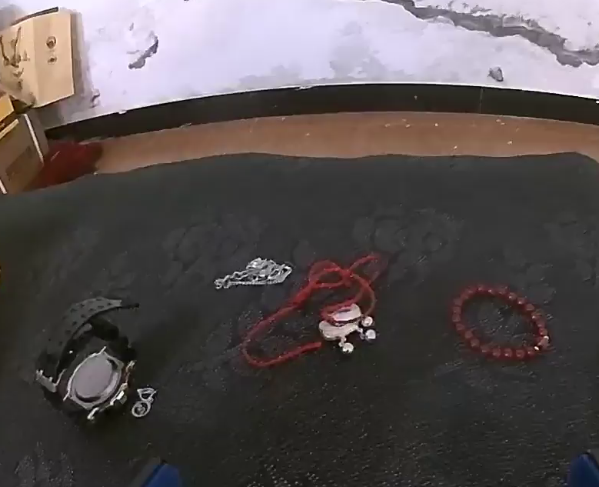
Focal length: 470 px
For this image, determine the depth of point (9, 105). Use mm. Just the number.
1313
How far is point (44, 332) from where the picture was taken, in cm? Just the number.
34.6
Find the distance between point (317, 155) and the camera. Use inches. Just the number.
55.8
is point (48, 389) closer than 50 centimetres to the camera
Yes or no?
yes
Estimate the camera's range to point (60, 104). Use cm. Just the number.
168.9
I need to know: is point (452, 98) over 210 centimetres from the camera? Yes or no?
no
